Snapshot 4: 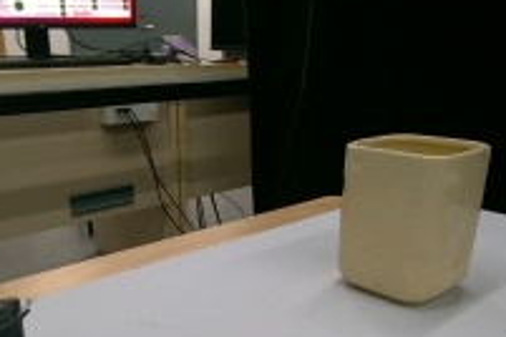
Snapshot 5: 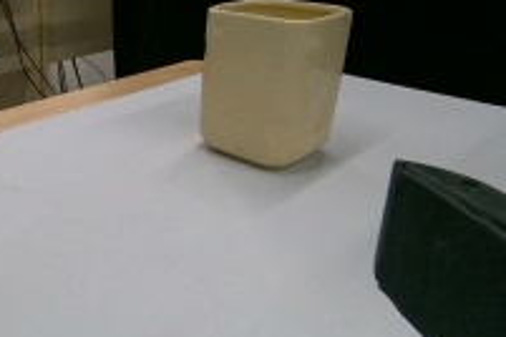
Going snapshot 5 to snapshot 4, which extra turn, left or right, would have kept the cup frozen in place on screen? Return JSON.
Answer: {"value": "right"}
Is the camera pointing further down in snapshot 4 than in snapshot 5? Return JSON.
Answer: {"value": "no"}
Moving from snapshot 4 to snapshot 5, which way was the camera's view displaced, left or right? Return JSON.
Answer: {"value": "right"}
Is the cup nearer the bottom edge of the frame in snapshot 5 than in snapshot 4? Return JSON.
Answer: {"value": "no"}
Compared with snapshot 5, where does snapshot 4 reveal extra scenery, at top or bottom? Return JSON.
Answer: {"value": "top"}
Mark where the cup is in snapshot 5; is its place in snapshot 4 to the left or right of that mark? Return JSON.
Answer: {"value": "right"}
